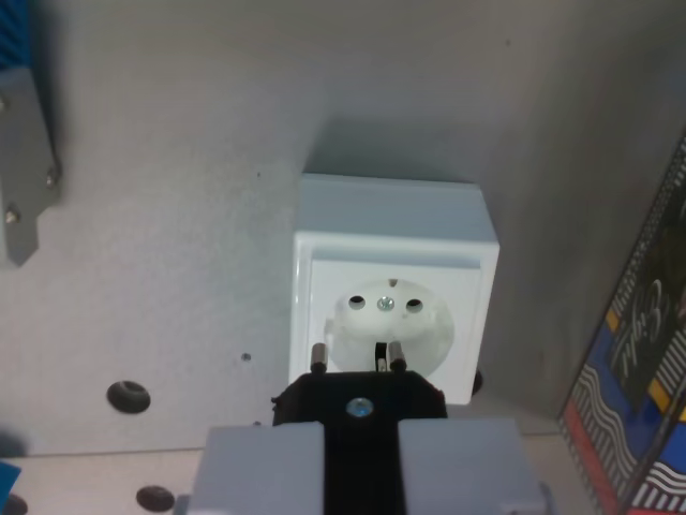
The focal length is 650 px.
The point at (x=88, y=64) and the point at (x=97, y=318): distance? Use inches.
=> 3.8in.
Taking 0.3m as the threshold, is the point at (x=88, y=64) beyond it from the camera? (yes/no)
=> No.
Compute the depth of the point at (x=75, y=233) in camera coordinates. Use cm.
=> 23.6cm.
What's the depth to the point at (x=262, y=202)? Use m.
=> 0.231m.
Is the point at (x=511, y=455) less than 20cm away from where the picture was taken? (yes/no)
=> Yes.
